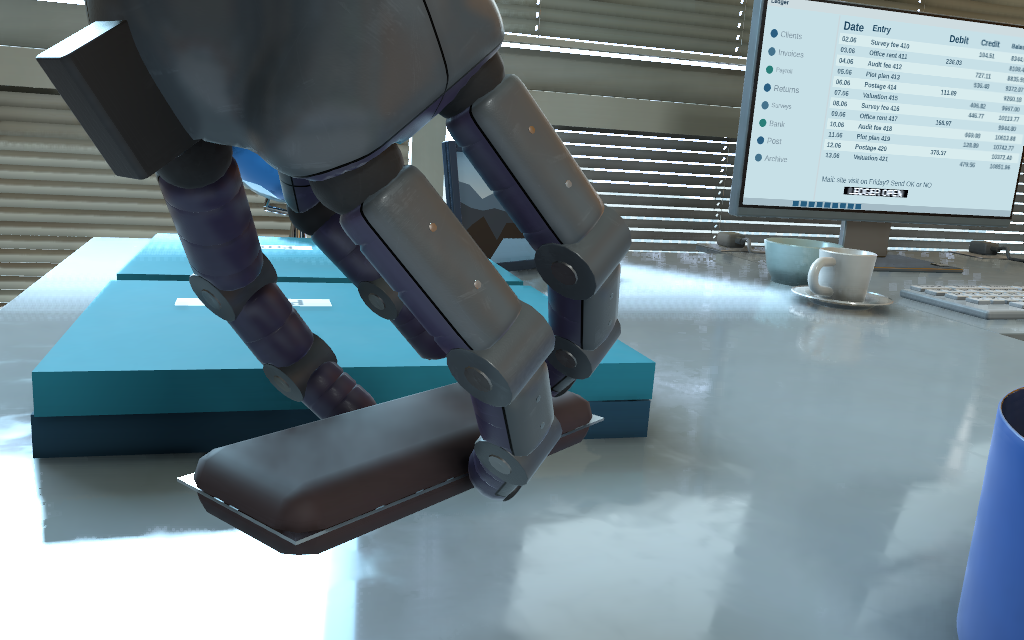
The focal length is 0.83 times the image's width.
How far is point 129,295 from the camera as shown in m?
0.569

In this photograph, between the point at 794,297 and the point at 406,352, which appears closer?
the point at 406,352

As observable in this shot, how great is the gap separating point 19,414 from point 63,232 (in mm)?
1000

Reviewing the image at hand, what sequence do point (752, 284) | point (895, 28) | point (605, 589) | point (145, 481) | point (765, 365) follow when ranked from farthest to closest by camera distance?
point (895, 28) > point (752, 284) > point (765, 365) > point (145, 481) > point (605, 589)

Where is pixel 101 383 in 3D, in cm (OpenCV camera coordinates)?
(-19.6, 3.0, 40.5)

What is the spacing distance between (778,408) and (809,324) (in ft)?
1.032

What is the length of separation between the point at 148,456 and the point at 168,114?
0.883ft

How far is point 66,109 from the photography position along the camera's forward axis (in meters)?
1.304

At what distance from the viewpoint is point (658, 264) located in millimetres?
1201

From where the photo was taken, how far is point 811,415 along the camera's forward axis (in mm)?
556

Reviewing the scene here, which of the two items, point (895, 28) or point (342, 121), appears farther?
point (895, 28)

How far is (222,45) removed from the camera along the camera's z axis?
0.606 ft

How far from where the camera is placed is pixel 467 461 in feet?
0.910

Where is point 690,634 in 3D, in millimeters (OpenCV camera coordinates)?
(63, 110, 298)

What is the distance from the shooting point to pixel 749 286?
3.487 feet

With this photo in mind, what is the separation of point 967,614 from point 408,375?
0.272m

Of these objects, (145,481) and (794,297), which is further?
(794,297)

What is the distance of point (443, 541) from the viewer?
35.3 centimetres

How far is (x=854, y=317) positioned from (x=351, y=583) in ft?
2.406

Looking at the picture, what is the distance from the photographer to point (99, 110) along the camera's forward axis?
0.605ft

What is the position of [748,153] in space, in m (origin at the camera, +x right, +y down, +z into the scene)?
(0.348, -0.245, 1.251)

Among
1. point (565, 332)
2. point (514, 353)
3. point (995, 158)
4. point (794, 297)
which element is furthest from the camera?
point (995, 158)

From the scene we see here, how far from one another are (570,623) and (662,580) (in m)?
0.051
